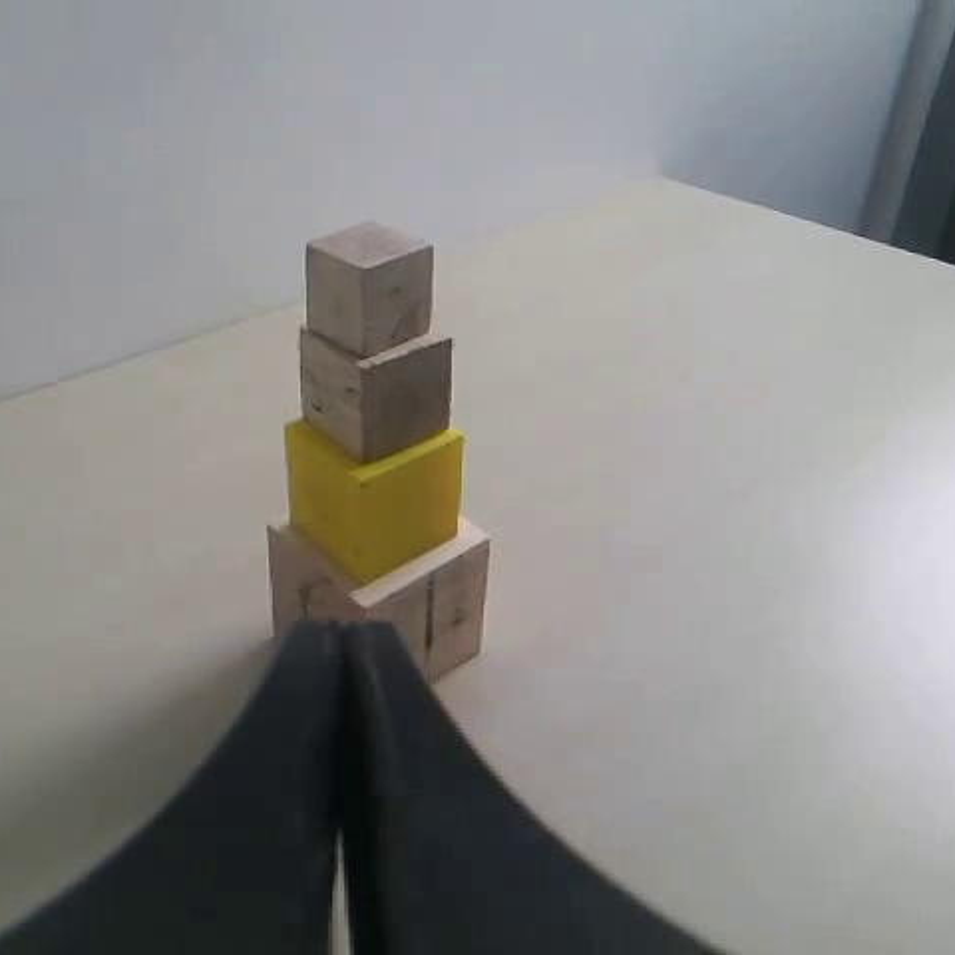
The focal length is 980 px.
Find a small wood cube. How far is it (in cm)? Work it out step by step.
Location: (369, 273)
Endpoints: (307, 289), (430, 289)
Span in the image = 430 − 307 = 123 px
Actual span ≈ 5.2 cm
Distance = focal length × actual span ÷ span in the image = 980 × 5.2 ÷ 123 = 41.4 cm
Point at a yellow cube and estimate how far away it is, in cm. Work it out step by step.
Location: (377, 512)
Endpoints: (291, 499), (458, 508)
Span in the image = √((458 − 291)² + (508 − 499)²) = 167 px
Actual span ≈ 7.9 cm
Distance = focal length × actual span ÷ span in the image = 980 × 7.9 ÷ 167 = 46.4 cm
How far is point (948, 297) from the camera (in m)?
0.848
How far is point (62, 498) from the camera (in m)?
0.636
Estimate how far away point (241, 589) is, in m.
0.560
